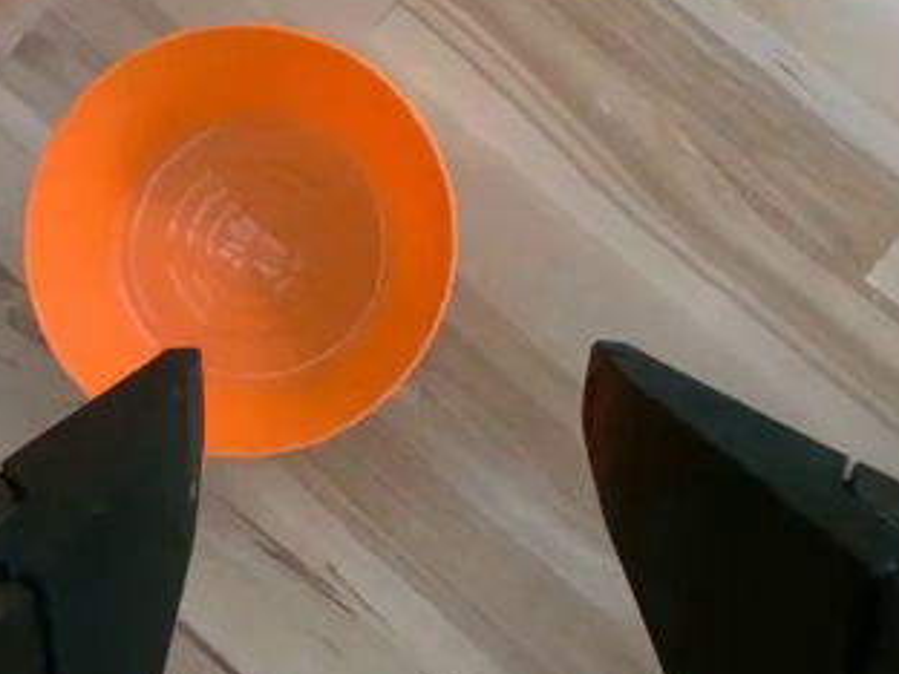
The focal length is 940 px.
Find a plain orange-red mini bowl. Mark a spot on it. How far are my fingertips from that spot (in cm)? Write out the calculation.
Where the fingertips would meet: pixel (411, 385), depth ≈ 10.9 cm
Plain orange-red mini bowl: pixel (237, 217), depth ≈ 30.1 cm
Forward = object depth − fingertip depth = 30.1 − 10.9 = 19.2 cm
Right of the fingertips ≈ -3.7 cm
Down from the fingertips ≈ -2.1 cm
Distance = √(forward² + right² + down²) = √(19.2² + (-3.7)² + (-2.1)²) = 19.7 cm
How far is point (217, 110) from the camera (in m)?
0.292
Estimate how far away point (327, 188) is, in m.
0.299
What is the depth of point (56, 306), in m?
0.264
